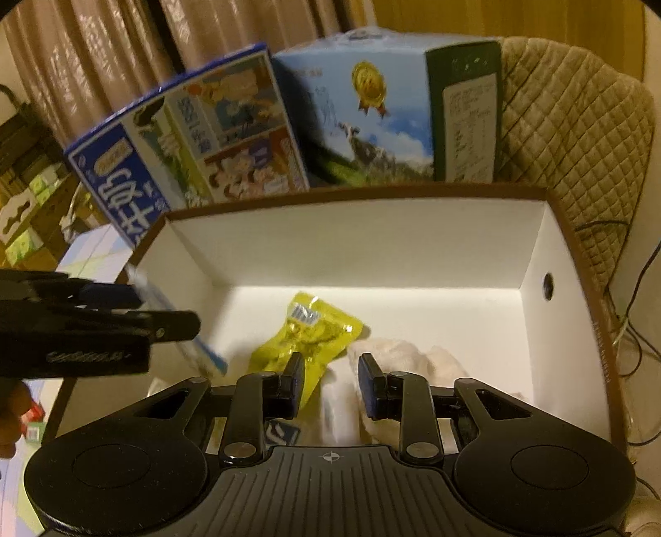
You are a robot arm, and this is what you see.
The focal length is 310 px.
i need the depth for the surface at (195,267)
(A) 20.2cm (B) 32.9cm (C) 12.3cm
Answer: B
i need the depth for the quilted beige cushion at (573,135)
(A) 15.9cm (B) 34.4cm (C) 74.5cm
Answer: B
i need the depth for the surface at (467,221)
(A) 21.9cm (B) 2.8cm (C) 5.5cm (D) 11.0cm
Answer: A
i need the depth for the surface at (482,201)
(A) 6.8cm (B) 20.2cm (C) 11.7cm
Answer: B
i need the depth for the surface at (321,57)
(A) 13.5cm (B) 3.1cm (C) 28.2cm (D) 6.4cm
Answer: C
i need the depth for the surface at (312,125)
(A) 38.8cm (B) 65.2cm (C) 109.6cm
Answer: A
